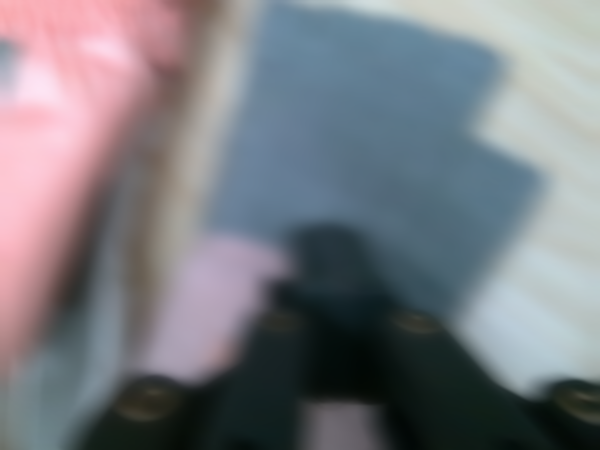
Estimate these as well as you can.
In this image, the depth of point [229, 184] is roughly 14.7 centimetres.
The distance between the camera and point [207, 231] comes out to 14.3 centimetres.
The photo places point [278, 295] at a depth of 8.7 centimetres.
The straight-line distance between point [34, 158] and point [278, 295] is 7.1 centimetres.
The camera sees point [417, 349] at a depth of 6.3 centimetres.
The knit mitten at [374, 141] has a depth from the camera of 14.2 centimetres.
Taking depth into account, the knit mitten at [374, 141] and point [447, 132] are 2.9 centimetres apart.
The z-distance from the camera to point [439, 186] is 14.4 centimetres.
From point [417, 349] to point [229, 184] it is 10.1 centimetres.
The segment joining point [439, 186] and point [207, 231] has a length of 8.3 centimetres.
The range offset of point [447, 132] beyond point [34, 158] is 5.0 centimetres.
